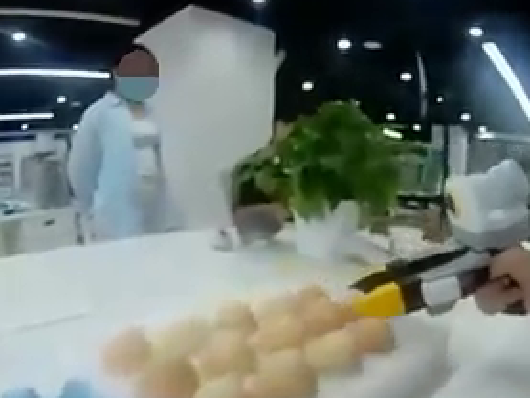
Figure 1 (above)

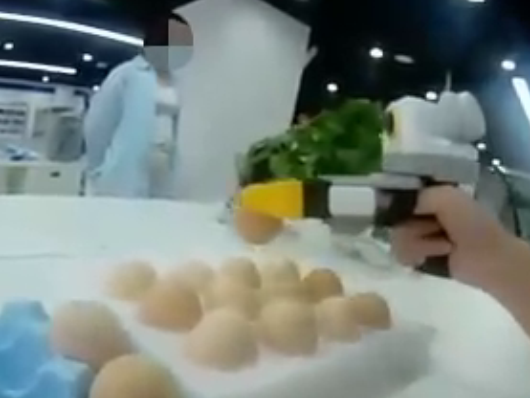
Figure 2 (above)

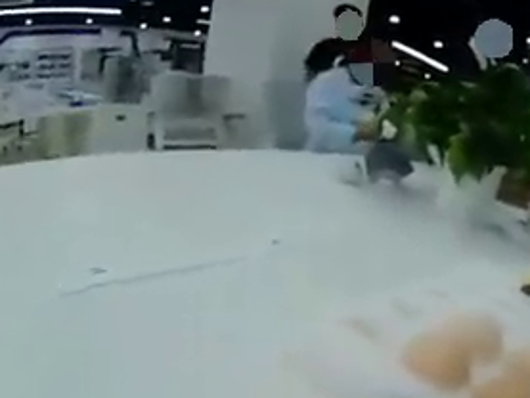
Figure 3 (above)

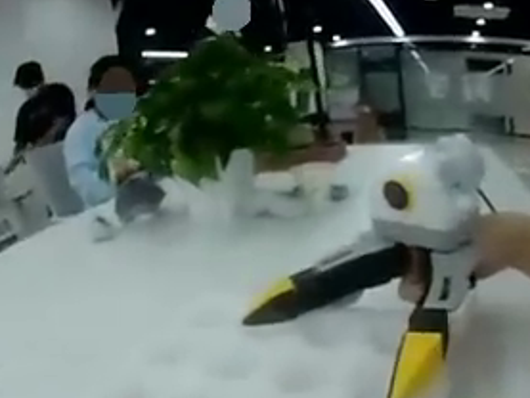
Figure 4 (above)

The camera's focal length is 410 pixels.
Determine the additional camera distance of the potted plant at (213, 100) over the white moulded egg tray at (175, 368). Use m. Approximately 0.38 m
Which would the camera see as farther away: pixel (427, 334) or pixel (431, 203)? Pixel (431, 203)
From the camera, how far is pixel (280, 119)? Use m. Approximately 0.70 m
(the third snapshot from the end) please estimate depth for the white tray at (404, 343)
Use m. Approximately 0.28 m
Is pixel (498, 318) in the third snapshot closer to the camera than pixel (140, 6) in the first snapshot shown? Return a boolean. True
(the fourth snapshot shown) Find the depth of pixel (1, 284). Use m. Approximately 0.62 m
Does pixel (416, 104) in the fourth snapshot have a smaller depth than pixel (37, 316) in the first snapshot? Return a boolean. False
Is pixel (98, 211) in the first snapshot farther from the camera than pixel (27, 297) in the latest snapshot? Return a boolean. True
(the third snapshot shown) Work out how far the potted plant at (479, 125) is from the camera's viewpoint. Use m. Approximately 0.65 m
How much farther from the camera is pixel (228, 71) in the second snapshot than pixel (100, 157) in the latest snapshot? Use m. 2.83 m
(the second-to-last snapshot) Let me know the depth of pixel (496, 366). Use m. Approximately 0.21 m
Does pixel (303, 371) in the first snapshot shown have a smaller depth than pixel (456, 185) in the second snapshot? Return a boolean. True
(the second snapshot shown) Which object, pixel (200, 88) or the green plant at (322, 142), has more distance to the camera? Pixel (200, 88)
